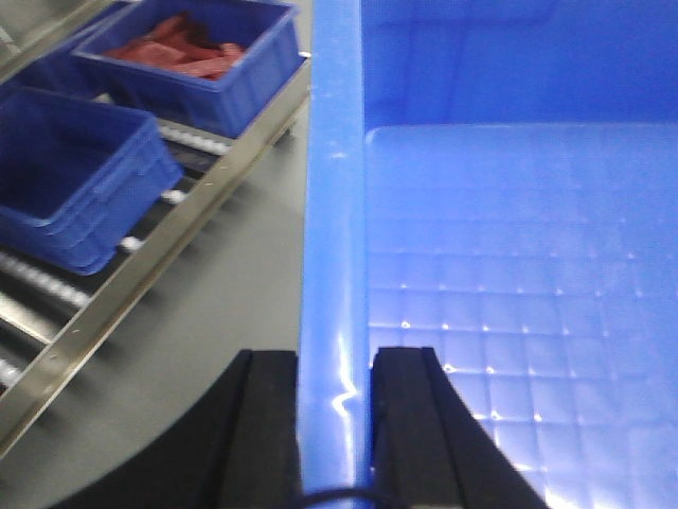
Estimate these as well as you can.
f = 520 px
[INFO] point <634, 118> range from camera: 34 centimeters.
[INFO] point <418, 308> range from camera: 29 centimeters.
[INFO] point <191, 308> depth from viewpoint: 111 centimeters.
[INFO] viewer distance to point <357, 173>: 14 centimeters.
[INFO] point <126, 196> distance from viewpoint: 108 centimeters.
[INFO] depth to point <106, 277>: 107 centimeters.
